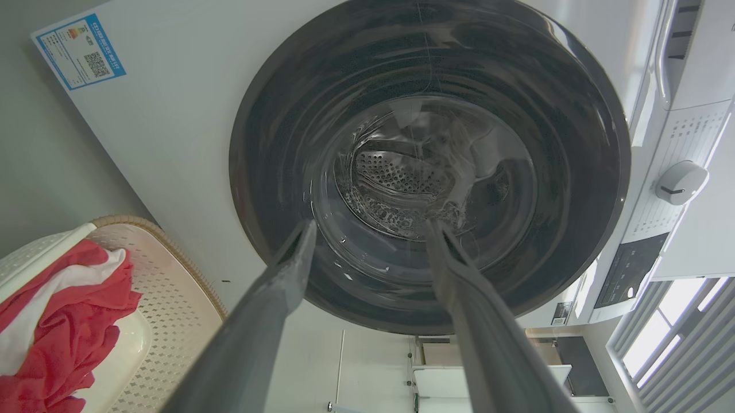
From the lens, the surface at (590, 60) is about 25 cm away.
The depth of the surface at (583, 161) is 29 cm.
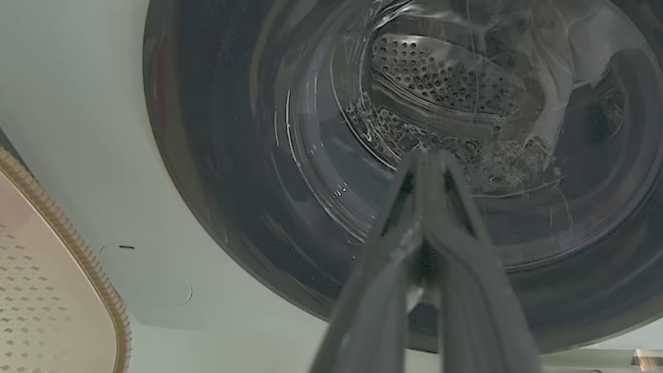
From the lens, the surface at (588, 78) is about 33 cm away.
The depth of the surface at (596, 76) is 33 cm.
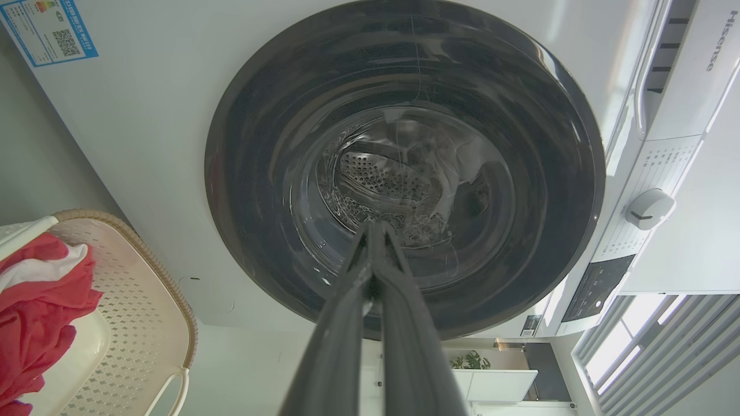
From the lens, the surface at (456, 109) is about 30 cm away.
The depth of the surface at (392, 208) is 42 cm.
